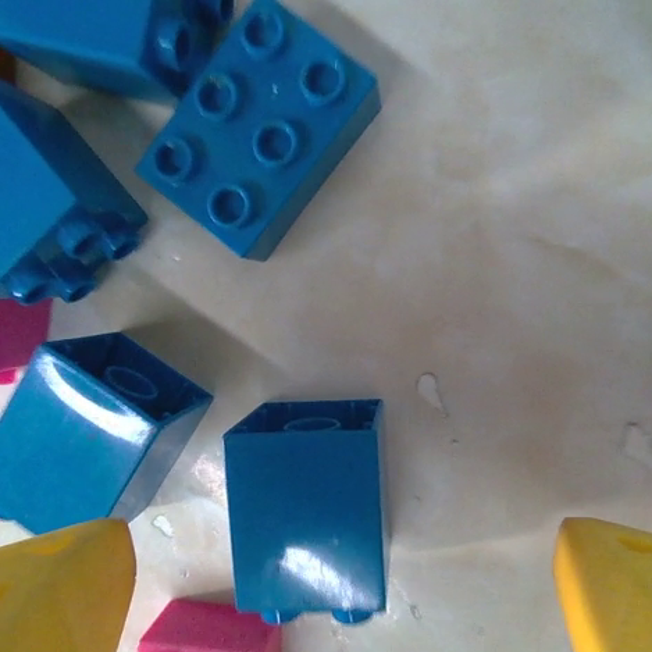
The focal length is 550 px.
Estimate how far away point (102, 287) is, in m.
0.14
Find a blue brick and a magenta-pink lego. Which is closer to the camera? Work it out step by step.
Blue brick: at (278, 107), depth ≈ 11.5 cm
Magenta-pink lego: at (195, 633), depth ≈ 13.6 cm
Depths: 11.5 < 13.6
Closer: blue brick
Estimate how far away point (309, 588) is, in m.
0.11
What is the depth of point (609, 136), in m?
0.13
